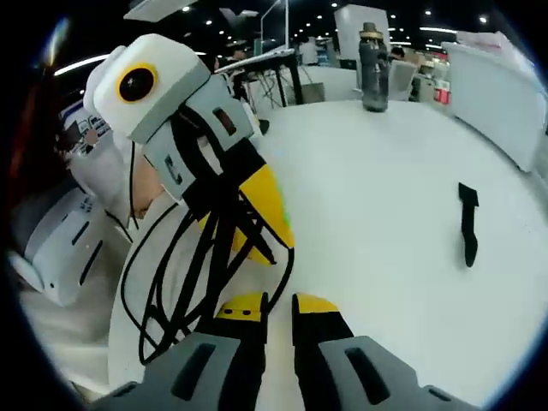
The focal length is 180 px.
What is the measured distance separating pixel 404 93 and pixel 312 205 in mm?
1711

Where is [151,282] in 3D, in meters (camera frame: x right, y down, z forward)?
(-0.140, 0.082, 0.141)

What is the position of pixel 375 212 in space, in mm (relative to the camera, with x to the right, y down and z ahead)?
(87, 7, 157)

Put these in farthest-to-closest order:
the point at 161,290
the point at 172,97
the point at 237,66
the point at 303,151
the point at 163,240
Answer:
the point at 237,66, the point at 303,151, the point at 163,240, the point at 161,290, the point at 172,97

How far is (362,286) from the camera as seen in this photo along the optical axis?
112mm

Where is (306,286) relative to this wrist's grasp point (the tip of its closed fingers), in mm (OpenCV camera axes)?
(5, 3, -6)

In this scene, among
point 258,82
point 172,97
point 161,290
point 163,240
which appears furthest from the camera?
point 258,82

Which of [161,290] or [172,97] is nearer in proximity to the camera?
[172,97]

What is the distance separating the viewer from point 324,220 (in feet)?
0.531

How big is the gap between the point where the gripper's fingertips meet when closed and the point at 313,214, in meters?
0.065

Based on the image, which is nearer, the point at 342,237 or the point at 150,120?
the point at 150,120

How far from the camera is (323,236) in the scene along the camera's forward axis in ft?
0.491

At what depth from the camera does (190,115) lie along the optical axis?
0.105 meters

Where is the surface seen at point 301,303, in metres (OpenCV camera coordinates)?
(0.010, 0.052, 0.086)

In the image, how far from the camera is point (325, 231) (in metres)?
0.153

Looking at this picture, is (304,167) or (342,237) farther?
(304,167)

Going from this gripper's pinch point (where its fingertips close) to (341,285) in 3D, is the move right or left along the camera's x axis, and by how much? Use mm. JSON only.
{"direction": "right", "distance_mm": 30}

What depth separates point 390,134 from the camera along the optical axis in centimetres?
26.8

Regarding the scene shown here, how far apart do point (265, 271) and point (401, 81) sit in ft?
5.358

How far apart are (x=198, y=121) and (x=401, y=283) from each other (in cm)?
18.6

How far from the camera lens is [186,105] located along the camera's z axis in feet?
0.331

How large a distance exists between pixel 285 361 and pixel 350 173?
199 millimetres

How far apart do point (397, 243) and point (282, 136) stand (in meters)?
0.259

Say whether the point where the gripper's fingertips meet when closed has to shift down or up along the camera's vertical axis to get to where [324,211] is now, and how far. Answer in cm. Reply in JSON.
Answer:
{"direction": "up", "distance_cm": 5.0}

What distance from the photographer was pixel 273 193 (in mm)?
94

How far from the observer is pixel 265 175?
0.094 meters

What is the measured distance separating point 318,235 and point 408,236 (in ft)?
0.269
